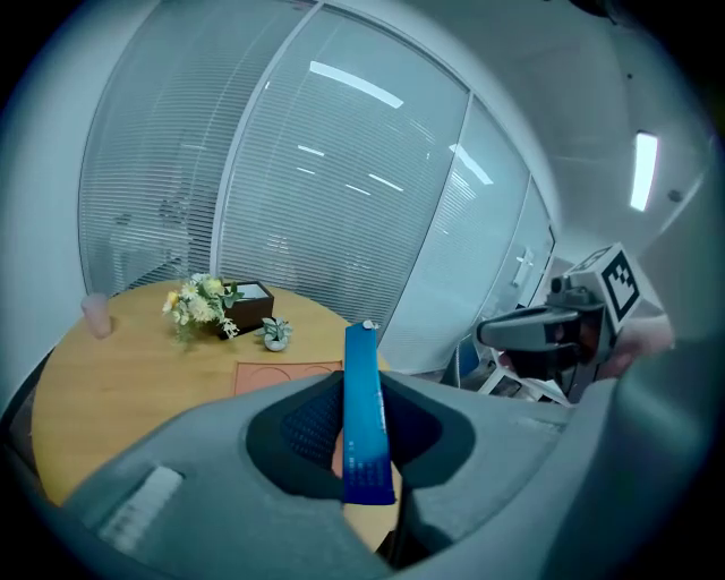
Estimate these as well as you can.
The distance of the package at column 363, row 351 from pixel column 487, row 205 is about 157 cm.
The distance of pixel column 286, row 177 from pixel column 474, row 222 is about 127 cm.
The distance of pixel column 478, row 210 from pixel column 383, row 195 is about 82 cm.
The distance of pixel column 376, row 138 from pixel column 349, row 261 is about 65 cm.
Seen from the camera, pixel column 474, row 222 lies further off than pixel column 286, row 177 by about 46 cm.
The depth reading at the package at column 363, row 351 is 10 cm.
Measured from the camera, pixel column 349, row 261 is 92 cm away.
